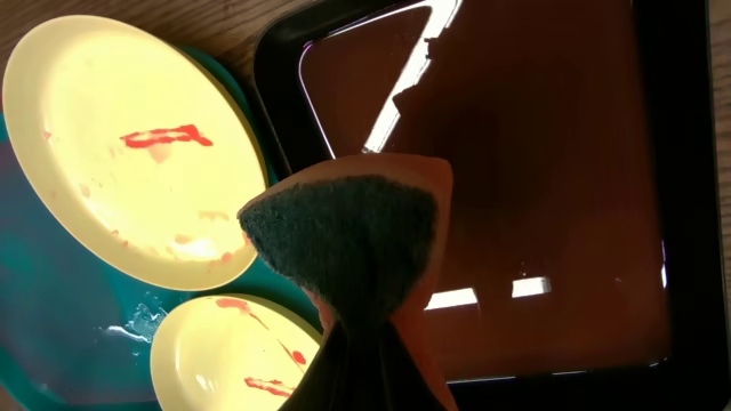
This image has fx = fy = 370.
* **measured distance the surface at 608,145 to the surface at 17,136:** 14.5 inches
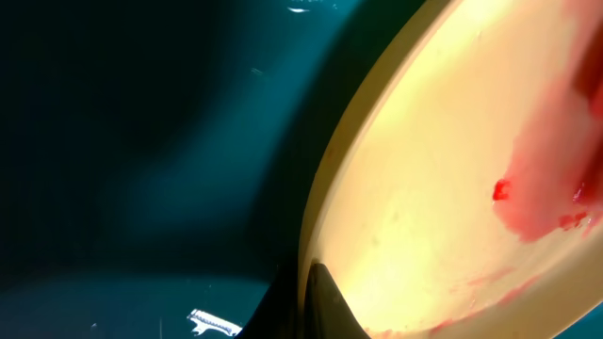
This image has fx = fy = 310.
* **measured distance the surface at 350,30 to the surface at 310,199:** 1.7 inches
